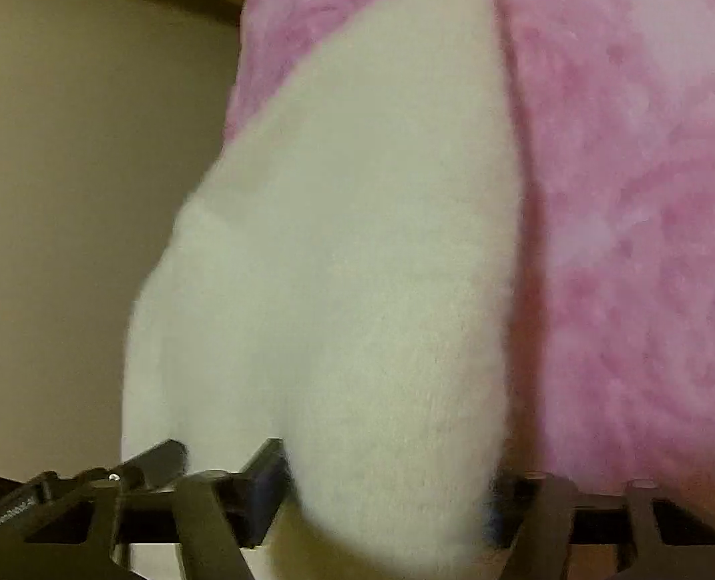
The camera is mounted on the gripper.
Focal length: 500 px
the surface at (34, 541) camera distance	6.0 cm
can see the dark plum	no
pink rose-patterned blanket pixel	(709, 173)
